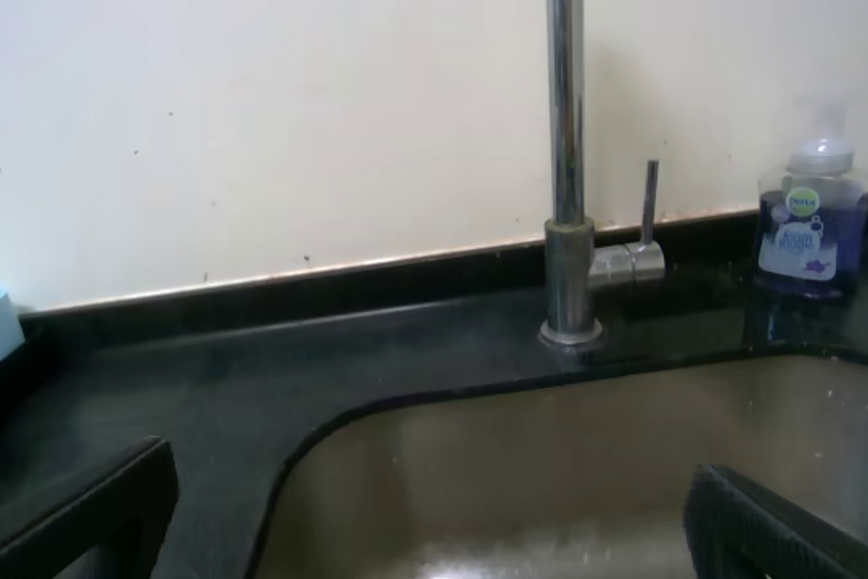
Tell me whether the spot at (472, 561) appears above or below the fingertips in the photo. In the photo, the spot at (472, 561) is below the fingertips.
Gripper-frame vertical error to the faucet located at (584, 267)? It's 0.097 m down.
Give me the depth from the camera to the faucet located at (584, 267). The depth is 0.403 m.
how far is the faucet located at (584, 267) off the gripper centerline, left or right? Around 0.112 m right.
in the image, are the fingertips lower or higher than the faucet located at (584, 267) The fingertips are lower in the image.
